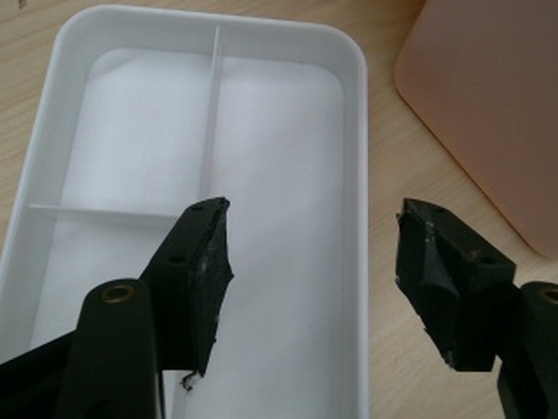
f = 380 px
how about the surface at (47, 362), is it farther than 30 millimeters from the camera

Yes.

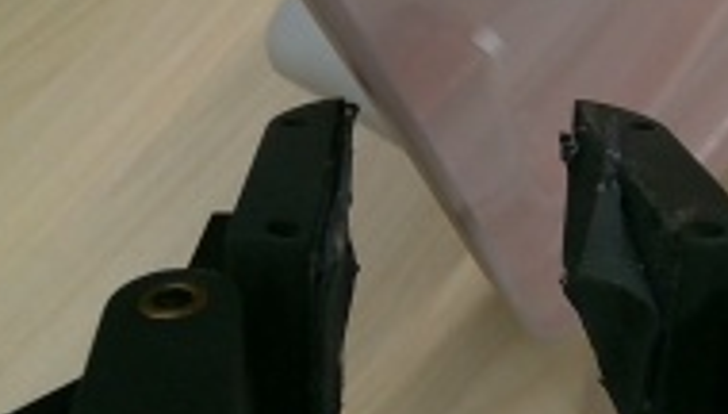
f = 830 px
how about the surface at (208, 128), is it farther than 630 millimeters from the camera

No.

